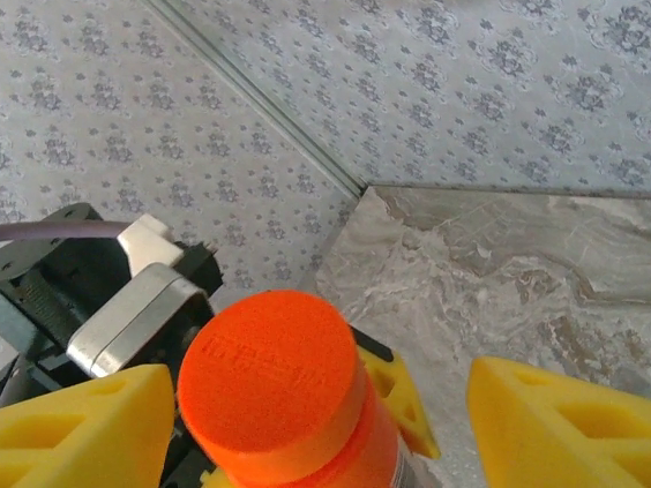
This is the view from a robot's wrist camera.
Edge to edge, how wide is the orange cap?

around 47 millimeters

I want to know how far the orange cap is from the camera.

around 115 millimeters

